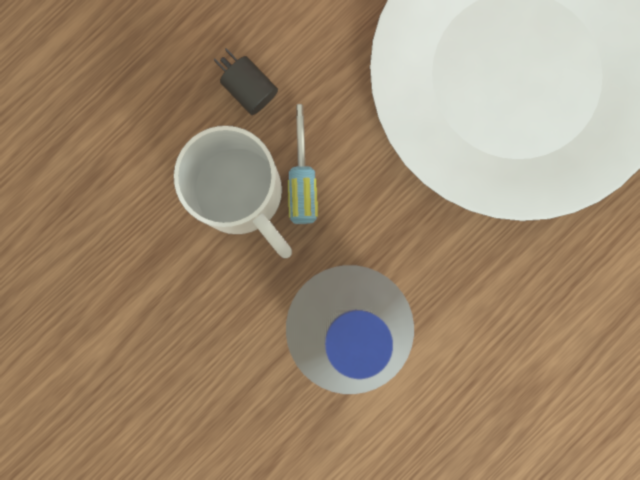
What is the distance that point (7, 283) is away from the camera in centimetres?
63.8

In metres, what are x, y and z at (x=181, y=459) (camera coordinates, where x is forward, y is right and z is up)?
(0.629, -0.115, -0.182)

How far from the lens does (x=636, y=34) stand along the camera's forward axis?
634 mm

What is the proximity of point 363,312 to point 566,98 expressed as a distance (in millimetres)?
390

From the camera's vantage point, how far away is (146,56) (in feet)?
2.13

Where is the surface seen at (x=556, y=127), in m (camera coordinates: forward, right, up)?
(0.640, 0.199, 0.095)

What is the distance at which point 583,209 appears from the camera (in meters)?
0.64

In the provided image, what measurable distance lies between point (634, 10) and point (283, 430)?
0.46 m

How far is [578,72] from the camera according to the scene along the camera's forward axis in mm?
643

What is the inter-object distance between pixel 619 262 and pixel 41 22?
53.1 cm

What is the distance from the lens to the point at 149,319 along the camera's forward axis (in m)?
0.64

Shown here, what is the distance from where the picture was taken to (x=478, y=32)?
645 millimetres

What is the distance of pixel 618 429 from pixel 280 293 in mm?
302

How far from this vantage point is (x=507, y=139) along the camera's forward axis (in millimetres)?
640

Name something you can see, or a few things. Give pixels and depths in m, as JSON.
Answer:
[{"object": "screwdriver", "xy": [302, 181], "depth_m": 0.620}, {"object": "charger", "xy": [247, 83], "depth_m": 0.621}]
